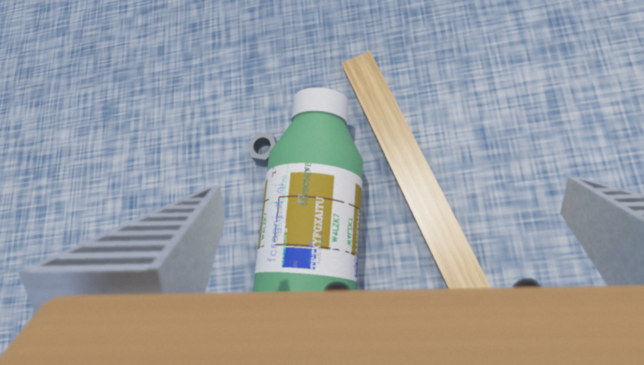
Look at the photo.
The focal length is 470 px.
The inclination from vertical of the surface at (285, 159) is 67°.
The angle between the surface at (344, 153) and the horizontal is 47°.
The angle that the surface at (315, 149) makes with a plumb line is 78°.
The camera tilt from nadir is 21°.
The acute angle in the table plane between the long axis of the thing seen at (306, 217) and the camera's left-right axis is 85°.
